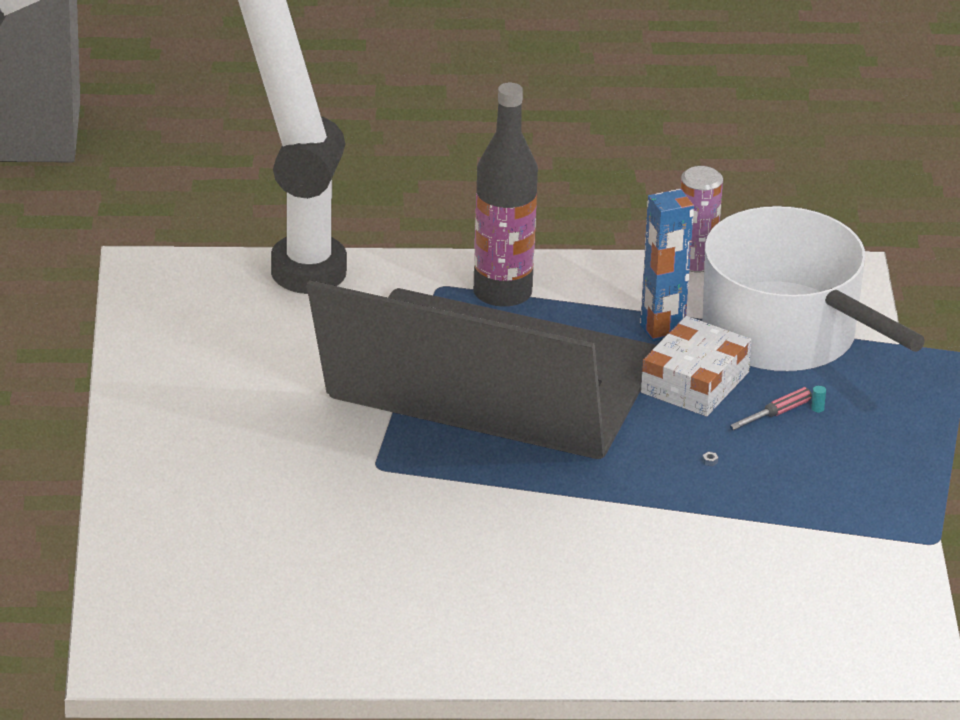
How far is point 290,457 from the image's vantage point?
4980mm

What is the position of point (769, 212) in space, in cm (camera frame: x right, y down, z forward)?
(36.7, -18.7, 524.7)

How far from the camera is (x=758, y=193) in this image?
23.350 ft

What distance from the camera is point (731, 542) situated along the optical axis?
4870 mm

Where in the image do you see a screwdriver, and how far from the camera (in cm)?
(778,407), 506.6 cm

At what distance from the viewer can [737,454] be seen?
5.010 meters

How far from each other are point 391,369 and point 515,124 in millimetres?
365

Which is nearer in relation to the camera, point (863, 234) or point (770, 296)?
point (770, 296)

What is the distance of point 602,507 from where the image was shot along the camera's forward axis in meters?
4.918

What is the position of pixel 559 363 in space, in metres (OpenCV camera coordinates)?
(0.093, 0.004, 4.856)

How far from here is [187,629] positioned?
471.0cm

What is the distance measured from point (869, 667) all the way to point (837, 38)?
9.880 feet

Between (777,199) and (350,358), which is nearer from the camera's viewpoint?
(350,358)

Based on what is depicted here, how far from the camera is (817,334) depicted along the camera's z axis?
5130 millimetres

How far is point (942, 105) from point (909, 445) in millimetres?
2417

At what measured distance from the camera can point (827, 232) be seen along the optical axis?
5241mm

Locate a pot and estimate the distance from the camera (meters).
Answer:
(790,287), 5.296 meters

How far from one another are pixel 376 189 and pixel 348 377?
2.087 meters
